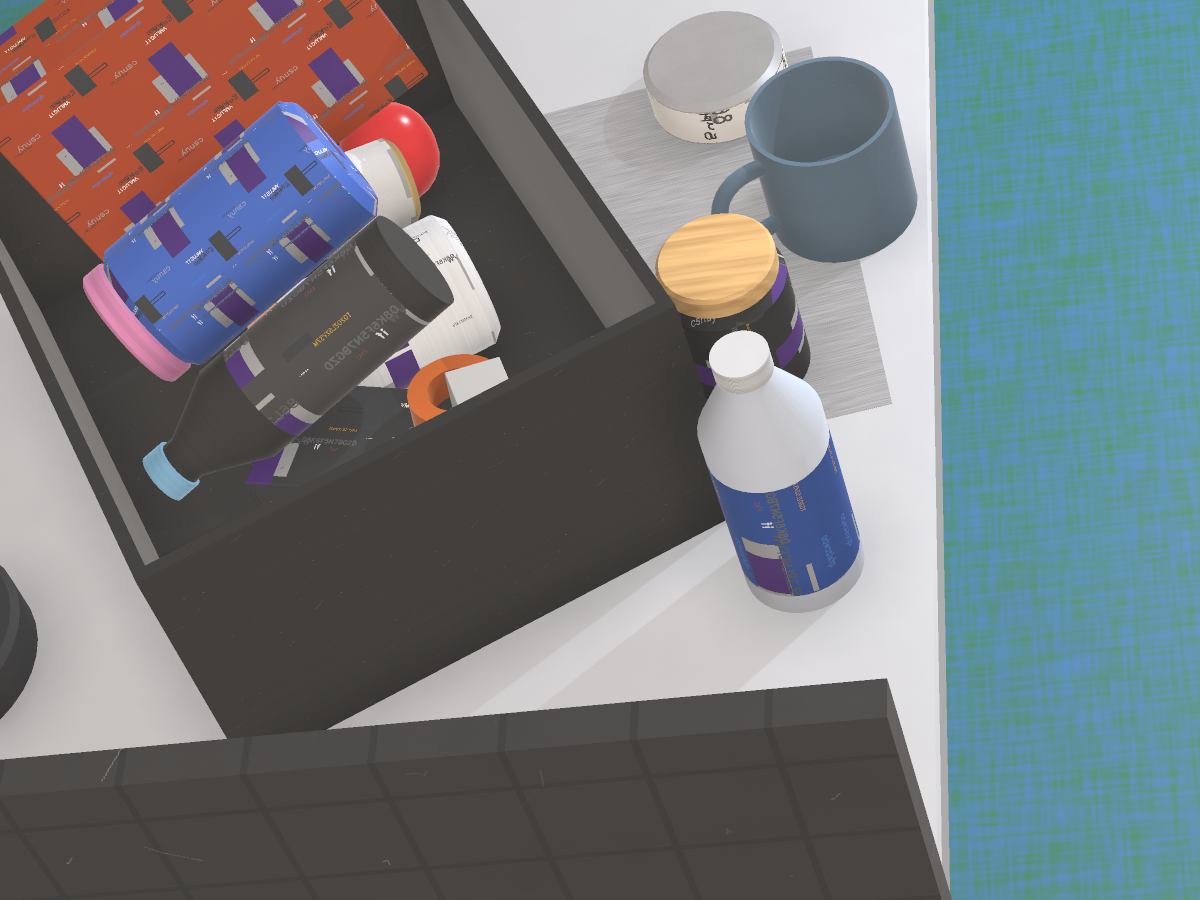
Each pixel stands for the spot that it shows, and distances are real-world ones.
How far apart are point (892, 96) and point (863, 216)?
0.069 m

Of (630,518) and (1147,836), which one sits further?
(1147,836)

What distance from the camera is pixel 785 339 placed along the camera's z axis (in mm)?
1724

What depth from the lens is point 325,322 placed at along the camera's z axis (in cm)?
165.4

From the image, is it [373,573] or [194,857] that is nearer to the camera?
[194,857]

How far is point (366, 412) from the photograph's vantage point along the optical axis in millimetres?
1717

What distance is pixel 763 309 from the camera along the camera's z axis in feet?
5.573

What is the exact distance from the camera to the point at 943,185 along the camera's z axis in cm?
284.5

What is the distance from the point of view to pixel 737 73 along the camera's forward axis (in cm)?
187.8

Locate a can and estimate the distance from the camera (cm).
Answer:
(711, 74), 188.3 cm

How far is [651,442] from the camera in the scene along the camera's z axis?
164.8 cm

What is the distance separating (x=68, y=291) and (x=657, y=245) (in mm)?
368

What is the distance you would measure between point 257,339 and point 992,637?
100.8cm

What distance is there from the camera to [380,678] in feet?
5.512

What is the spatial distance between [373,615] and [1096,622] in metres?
1.005

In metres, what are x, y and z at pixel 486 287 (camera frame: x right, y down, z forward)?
(-0.067, -0.095, 1.862)

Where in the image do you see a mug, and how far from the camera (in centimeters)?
[838, 190], 176.7 centimeters

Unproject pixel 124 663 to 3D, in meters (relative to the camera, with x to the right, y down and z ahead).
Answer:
(-0.262, 0.118, 1.751)

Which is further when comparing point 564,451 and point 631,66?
point 631,66
